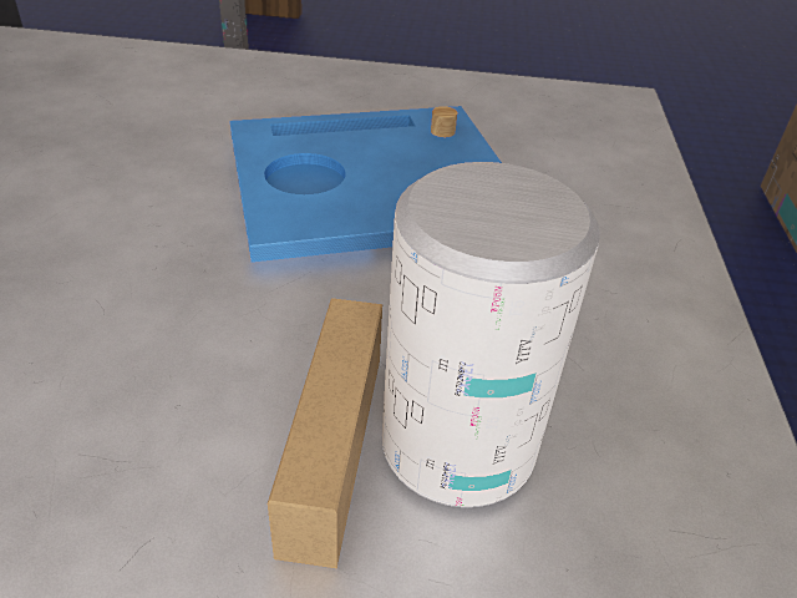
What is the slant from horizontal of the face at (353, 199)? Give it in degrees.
0 degrees
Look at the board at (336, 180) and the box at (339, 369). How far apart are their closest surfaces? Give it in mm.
82 millimetres
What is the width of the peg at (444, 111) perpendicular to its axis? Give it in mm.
18 millimetres
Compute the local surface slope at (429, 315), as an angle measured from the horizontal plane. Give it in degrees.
90 degrees
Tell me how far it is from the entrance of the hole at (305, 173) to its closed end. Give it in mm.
8 millimetres
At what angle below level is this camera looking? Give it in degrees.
40 degrees
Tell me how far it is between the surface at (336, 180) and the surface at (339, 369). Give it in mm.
207 millimetres
